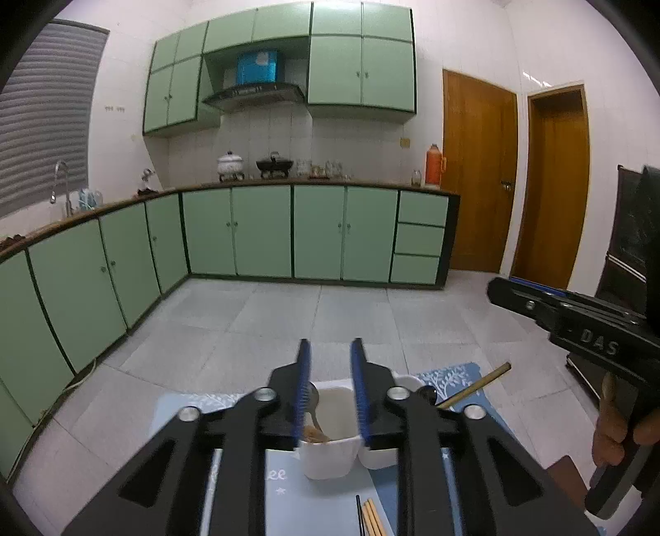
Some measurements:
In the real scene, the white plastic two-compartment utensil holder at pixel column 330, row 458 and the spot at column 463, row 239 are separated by 254.3 centimeters, point to point.
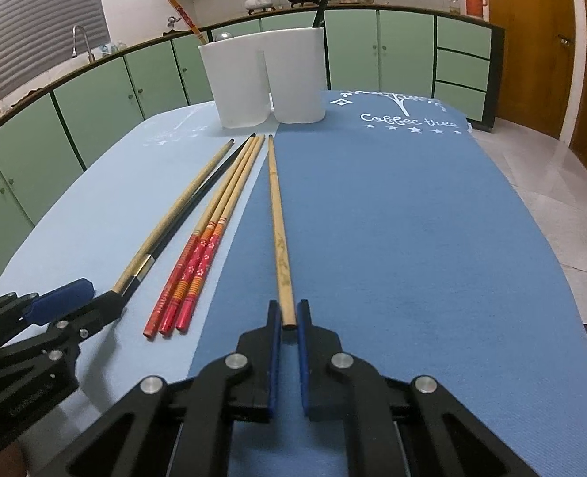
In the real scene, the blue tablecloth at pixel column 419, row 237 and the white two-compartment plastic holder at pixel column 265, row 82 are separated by 26.2 centimeters, point to point.
